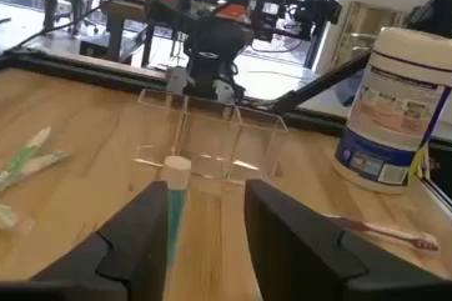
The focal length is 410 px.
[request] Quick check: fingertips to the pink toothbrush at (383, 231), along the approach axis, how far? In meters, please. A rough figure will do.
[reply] 0.28 m
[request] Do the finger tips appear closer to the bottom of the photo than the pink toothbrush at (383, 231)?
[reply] no
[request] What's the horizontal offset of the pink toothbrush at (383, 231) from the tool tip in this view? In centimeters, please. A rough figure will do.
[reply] right by 22 cm
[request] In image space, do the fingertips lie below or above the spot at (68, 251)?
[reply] above
